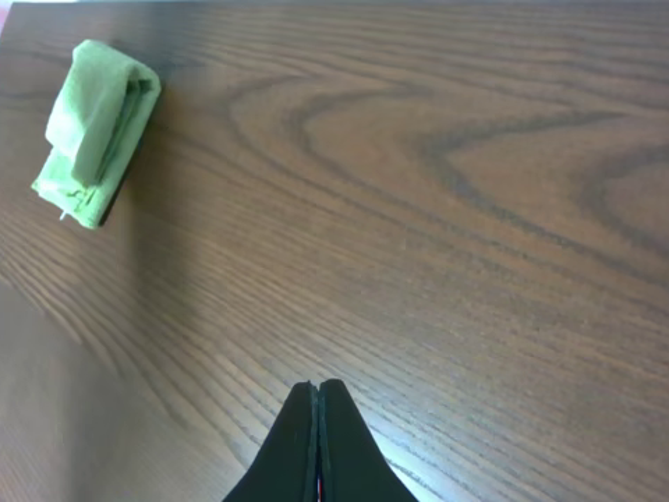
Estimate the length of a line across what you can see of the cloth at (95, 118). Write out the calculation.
True size ~ 16.2 cm
Opposite edges: (58, 205), (124, 54)
Size in pixels = sqrt((124 - 58)**2 + (205 - 54)**2) = 165 px
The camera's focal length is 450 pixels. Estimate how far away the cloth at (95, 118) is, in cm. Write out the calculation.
Depth = focal length * true size / size in pixels = 450 * 16.2 / 165 = 44.2 cm
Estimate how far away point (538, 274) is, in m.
0.243
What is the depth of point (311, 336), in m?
0.307
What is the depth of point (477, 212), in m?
0.265
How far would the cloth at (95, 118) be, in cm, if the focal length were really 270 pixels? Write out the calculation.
Depth = focal length * true size / size in pixels = 270 * 16.2 / 165 = 26.5 cm
